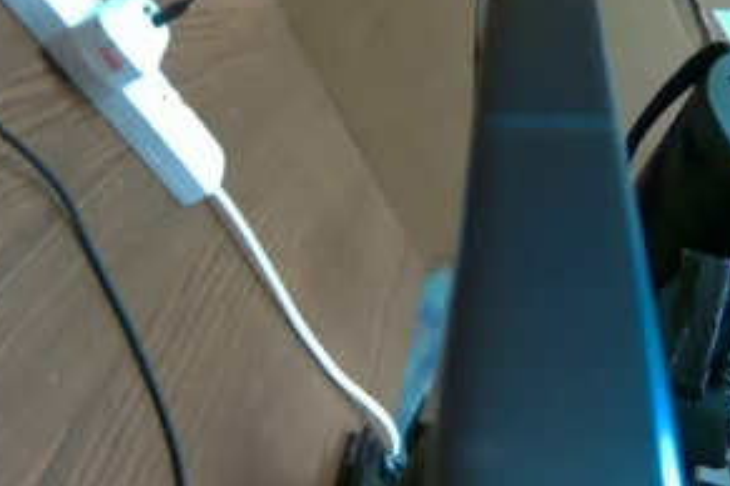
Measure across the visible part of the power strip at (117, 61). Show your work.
Physical size ≈ 6.3 cm
Edge pixels: (84, 91), (158, 26)
Size in the image = √((158 - 84)² + (91 - 26)²) = 98 px
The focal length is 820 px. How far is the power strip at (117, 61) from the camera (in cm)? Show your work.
Depth = focal length × physical size / size in the image = 820 × 6.3 / 98 = 52.7 cm
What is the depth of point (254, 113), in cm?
77.5
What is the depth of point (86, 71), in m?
0.520
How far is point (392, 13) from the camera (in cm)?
96.7
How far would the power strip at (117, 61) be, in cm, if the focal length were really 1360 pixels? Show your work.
Depth = focal length × physical size / size in the image = 1360 × 6.3 / 98 = 87.4 cm
